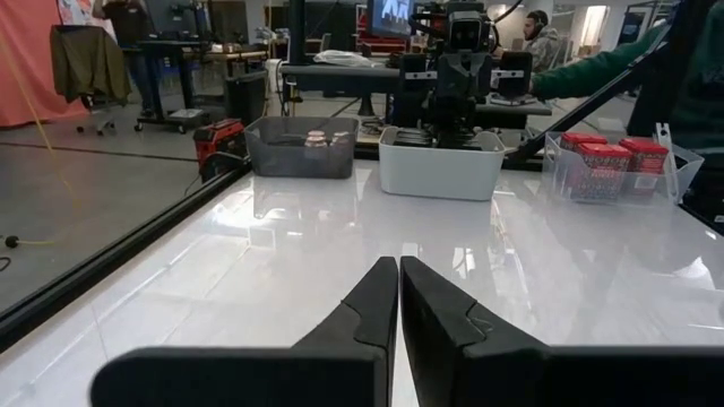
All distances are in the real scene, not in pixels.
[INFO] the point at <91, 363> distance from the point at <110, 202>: 2.775 m.
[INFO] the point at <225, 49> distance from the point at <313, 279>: 4.124 m.
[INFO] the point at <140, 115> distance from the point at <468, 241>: 5.090 m.
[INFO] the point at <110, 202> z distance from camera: 2.557 m.
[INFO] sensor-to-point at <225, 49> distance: 3.842 m.
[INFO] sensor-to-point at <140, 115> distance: 4.479 m.
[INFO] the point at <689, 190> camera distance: 0.668 m.
